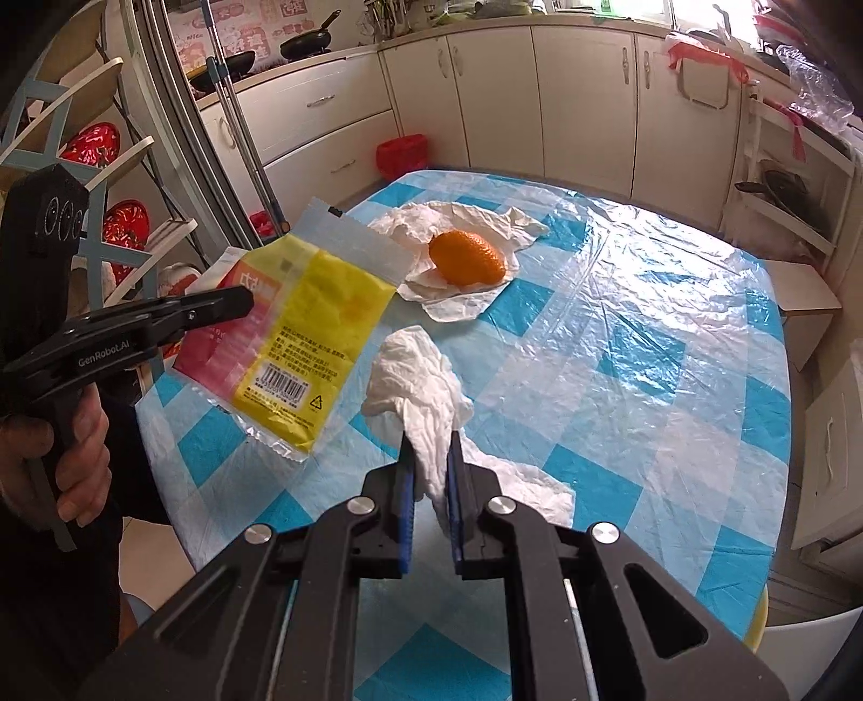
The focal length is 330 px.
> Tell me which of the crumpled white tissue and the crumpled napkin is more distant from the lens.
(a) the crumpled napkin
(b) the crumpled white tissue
(a) the crumpled napkin
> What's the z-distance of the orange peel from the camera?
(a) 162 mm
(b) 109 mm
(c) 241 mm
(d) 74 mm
(c) 241 mm
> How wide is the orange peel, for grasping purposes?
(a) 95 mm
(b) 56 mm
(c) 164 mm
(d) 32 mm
(b) 56 mm
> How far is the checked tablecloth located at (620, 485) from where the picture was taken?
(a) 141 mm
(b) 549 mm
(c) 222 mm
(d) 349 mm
(a) 141 mm
